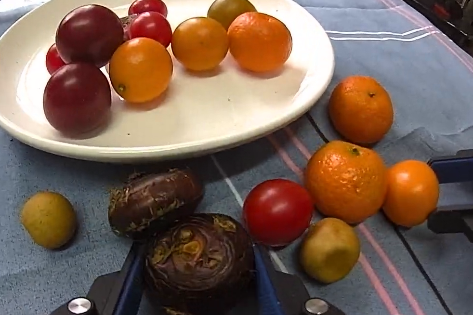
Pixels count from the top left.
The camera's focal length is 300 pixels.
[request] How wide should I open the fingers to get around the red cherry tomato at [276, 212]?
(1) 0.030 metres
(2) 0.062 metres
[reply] 1
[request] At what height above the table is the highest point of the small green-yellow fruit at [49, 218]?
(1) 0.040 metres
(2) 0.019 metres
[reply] 2
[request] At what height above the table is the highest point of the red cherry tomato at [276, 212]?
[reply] 0.023 metres
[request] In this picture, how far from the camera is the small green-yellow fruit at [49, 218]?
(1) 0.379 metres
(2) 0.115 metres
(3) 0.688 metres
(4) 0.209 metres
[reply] 2
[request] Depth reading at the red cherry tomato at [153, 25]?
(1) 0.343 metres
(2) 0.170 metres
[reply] 2
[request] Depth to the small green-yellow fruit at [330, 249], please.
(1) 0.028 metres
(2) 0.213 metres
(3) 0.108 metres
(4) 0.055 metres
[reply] 3
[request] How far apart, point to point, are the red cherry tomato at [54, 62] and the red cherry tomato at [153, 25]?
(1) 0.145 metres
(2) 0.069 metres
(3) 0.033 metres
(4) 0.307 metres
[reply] 2
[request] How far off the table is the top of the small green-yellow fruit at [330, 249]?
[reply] 0.020 metres
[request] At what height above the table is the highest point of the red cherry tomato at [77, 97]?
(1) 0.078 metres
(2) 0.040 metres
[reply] 2
